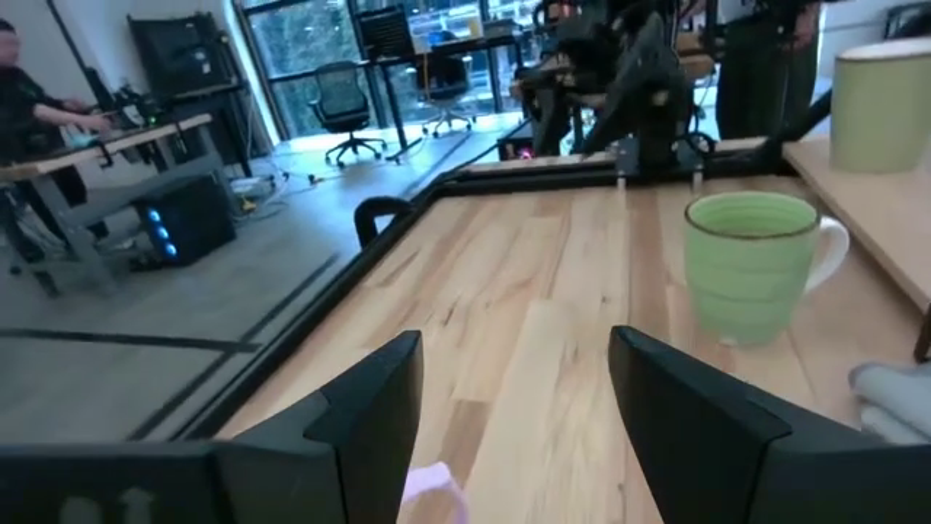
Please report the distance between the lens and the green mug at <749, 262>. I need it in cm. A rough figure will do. About 32 cm.
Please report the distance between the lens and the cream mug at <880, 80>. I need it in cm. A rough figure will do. About 46 cm.
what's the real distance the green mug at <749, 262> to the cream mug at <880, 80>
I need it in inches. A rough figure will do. About 12 in.
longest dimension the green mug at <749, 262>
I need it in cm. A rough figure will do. About 12 cm.
